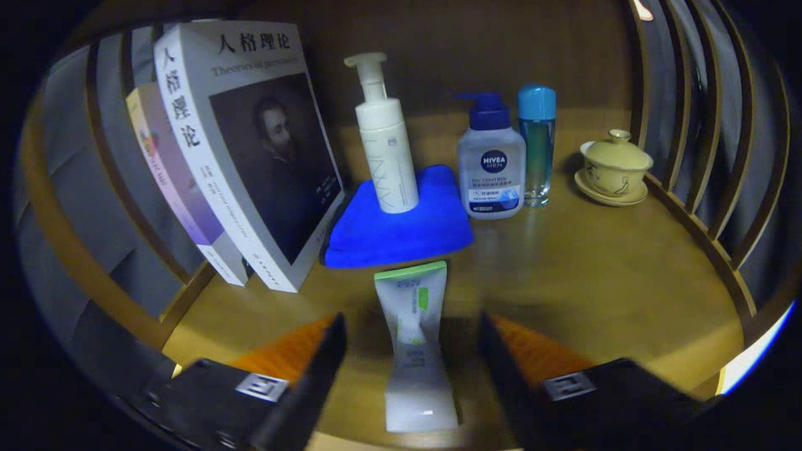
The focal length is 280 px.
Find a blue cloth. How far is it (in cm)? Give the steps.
Location: (379, 238)
Endpoints: (331, 235), (461, 204)
Span in the image = sqrt((461 - 331)^2 + (235 - 204)^2) = 134 px
True span: about 12.4 cm
Distance from the camera = focal length * true span / span in the image = 280 * 12.4 / 134 = 25.9 cm
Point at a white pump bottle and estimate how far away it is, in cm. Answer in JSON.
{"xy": [382, 127], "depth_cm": 22.8}
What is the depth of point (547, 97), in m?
0.191
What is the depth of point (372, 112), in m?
0.219
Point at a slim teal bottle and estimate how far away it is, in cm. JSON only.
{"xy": [535, 96], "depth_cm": 19.3}
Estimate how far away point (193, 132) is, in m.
0.128
